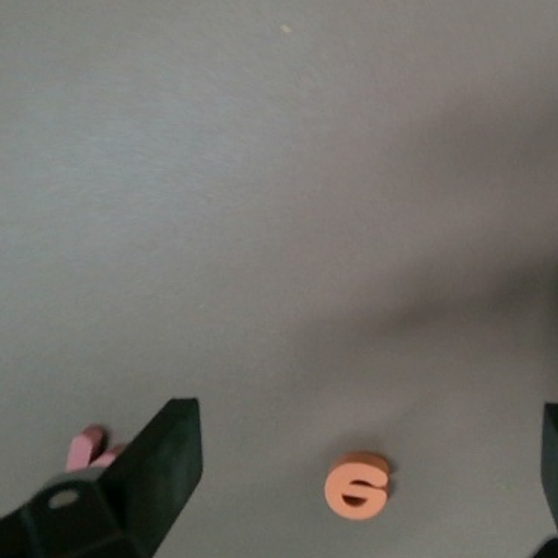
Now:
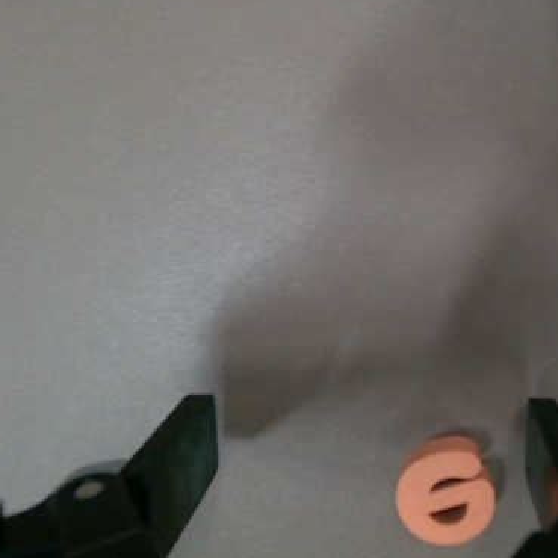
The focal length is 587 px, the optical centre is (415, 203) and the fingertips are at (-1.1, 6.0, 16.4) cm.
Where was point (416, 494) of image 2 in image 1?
[340, 483]
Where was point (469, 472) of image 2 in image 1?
[377, 481]
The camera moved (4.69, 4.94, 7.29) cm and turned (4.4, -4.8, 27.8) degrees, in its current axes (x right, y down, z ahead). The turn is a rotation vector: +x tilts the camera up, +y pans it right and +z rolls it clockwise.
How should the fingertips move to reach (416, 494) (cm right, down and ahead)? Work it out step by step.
In image 1: (340, 483)
Lens distortion: small
Without the rotation = (340, 483) rotated by (-4.4, 4.8, -27.8) degrees = (542, 531)
Disparity in x = 542 - 416 = 126 px
Pixels from centre = 542 - 415 = 127 px
Depth = (focal length * move right - pixels from centre * move ahead) / disparity = (587 * 4.69 - 127 * 7.29) / 126 = (2753.03 - 925.83) / 126 = 1827.2 / 126 = 14.5 cm
Right of the camera = (x - centre x) * depth / focal length = (416 - 415) * 14.5 / 587 = 0.0 cm
Down from the camera = (y - centre y) * depth / focal length = (494 - 203) * 14.5 / 587 = 7.2 cm
From the fingertips = (right, down, depth) - fingertips = (0.0, 7.2, 14.5) - (-1.1, 6.0, 16.4) = (1.1, 1.2, -1.9) cm
Would closing now pinch that exact spot? yes
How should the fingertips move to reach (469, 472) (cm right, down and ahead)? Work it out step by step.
In image 1: (377, 481)
Lens distortion: small
Without the rotation = (377, 481) rotated by (-4.4, 4.8, -27.8) degrees = (575, 512)
Disparity in x = 575 - 469 = 106 px
Pixels from centre = 575 - 415 = 160 px
Depth = (focal length * move right - pixels from centre * move ahead) / disparity = (587 * 4.69 - 160 * 7.29) / 106 = (2753.03 - 1166.4) / 106 = 1586.63 / 106 = 15.0 cm
Right of the camera = (x - centre x) * depth / focal length = (469 - 415) * 15.0 / 587 = 1.4 cm
Down from the camera = (y - centre y) * depth / focal length = (472 - 203) * 15.0 / 587 = 6.9 cm
From the fingertips = (right, down, depth) - fingertips = (1.4, 6.9, 15.0) - (-1.1, 6.0, 16.4) = (2.5, 0.9, -1.4) cm
Would closing now pinch that exact spot? maybe
